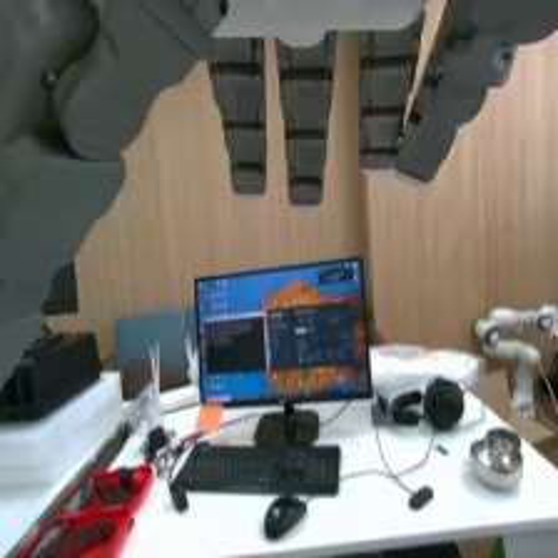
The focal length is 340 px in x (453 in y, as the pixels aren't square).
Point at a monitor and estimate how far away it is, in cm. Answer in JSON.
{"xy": [282, 335], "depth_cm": 106.8}
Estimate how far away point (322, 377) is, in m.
1.043
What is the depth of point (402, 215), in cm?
240.3
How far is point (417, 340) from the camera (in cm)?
247.1
